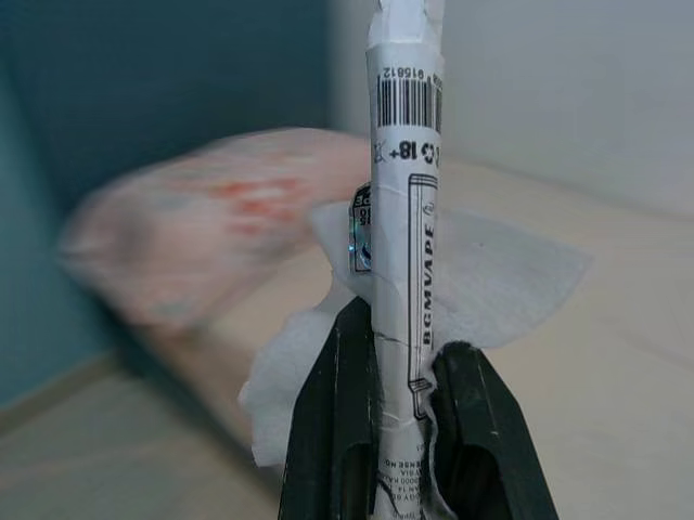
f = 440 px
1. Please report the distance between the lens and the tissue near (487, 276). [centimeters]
Somewhere near 10.1 centimetres.
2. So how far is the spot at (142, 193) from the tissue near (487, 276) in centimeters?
77.1 centimetres or so.
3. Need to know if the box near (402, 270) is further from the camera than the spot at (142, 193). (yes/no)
no
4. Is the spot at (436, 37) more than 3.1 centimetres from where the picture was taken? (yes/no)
yes
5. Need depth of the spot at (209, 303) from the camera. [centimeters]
The depth is 68.8 centimetres.
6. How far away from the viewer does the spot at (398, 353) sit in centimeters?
7.7 centimetres, roughly.
